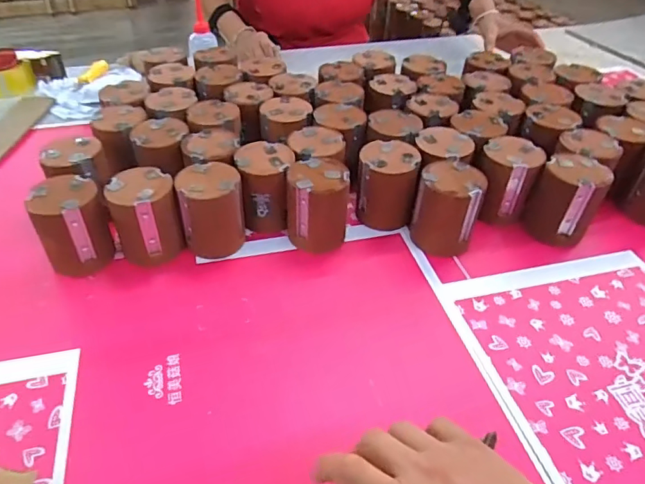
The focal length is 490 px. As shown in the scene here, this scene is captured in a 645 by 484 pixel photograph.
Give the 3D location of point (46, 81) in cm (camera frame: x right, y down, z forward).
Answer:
(-54.1, -31.4, 93.2)

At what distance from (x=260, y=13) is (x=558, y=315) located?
94.9cm

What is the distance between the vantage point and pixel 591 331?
0.560 meters

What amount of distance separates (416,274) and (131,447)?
37.3cm

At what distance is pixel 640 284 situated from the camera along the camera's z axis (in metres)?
0.614

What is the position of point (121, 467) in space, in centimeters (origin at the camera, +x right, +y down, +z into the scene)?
(-18.1, 20.4, 43.3)

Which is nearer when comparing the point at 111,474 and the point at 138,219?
the point at 111,474

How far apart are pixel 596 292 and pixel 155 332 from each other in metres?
0.525

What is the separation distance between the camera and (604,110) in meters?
0.780

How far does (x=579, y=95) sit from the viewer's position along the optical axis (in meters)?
0.772

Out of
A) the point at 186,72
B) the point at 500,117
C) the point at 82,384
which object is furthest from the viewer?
the point at 186,72

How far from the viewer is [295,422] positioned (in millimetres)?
470

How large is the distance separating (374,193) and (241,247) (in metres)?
0.189

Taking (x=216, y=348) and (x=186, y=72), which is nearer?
(x=216, y=348)

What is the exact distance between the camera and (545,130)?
0.705 meters

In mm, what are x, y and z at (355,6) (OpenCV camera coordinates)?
(75, -546, 1132)

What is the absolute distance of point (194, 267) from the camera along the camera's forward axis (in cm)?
61.7

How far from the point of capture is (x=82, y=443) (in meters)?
0.442

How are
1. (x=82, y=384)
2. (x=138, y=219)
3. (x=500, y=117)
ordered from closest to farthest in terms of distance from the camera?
(x=82, y=384), (x=138, y=219), (x=500, y=117)

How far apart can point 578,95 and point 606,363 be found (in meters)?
0.446

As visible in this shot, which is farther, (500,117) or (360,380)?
(500,117)

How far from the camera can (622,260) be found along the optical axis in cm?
66.0

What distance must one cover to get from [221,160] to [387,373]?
331 millimetres
